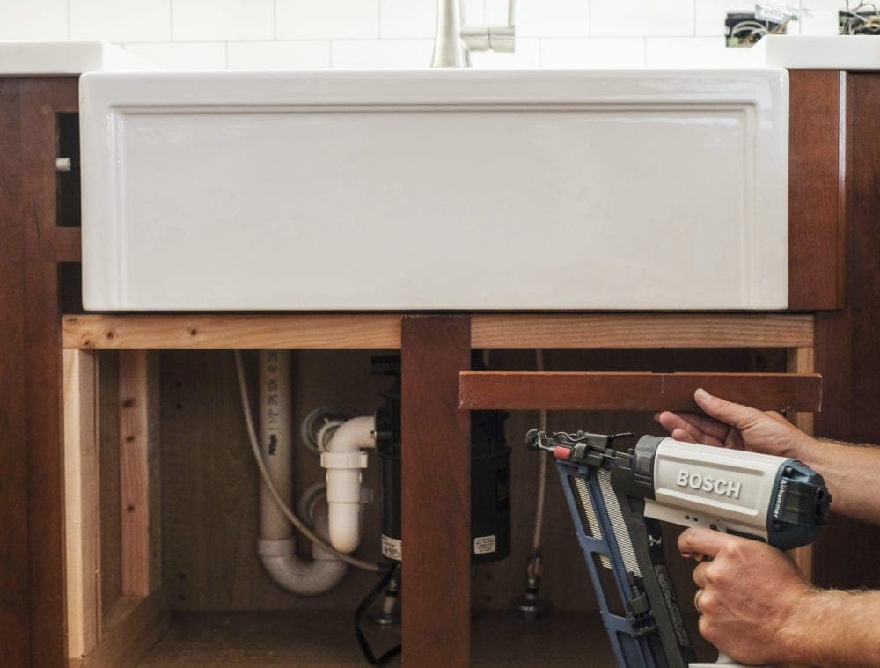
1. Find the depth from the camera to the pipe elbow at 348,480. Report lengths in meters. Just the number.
1.73
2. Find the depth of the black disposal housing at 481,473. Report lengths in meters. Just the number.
1.72
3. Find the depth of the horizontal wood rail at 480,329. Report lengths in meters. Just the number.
1.51
